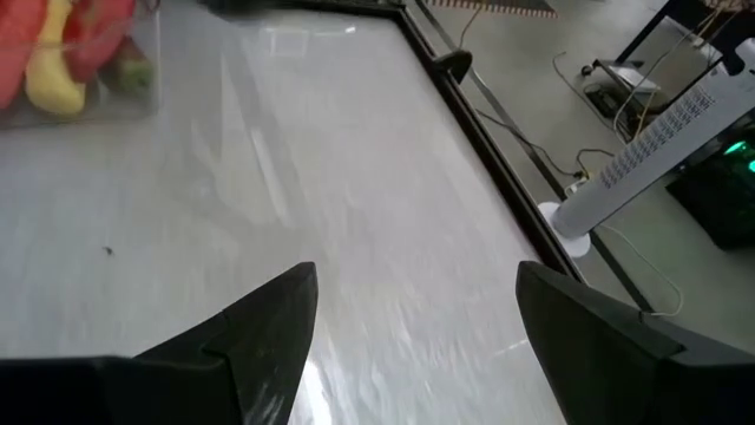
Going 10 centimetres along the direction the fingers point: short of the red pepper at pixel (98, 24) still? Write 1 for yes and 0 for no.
1
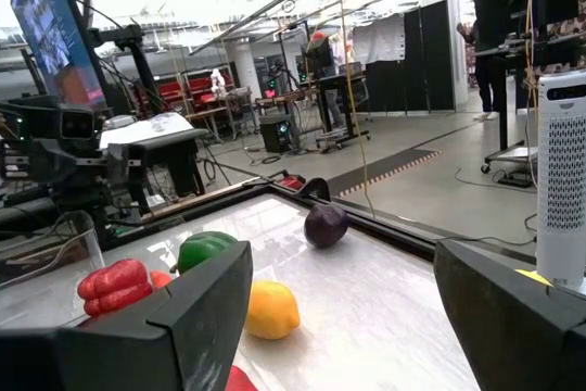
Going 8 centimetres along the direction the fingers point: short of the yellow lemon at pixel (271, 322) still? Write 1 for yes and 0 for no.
1
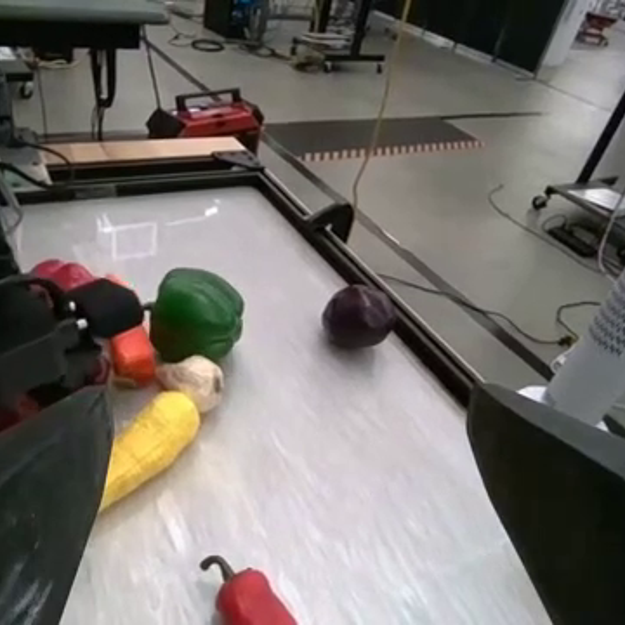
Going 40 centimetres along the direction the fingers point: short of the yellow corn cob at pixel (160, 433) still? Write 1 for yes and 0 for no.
0
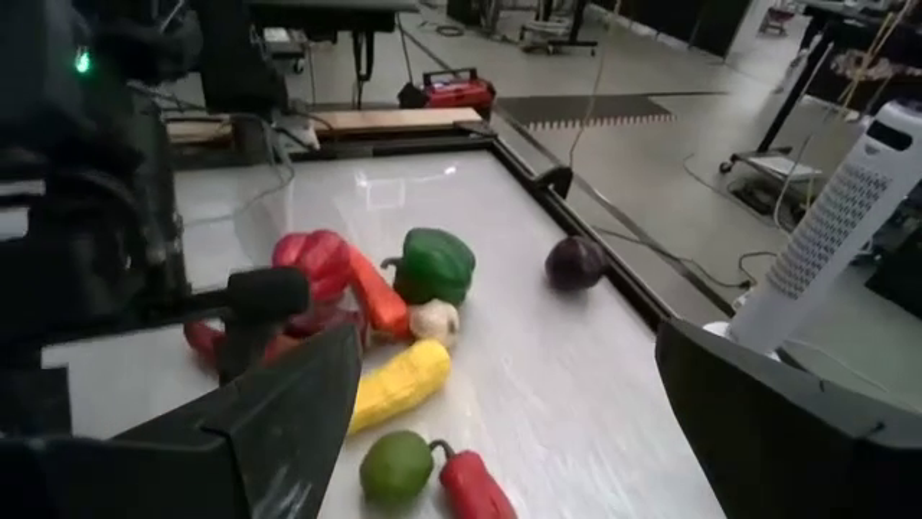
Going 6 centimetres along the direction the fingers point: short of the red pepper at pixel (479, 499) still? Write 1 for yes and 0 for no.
1
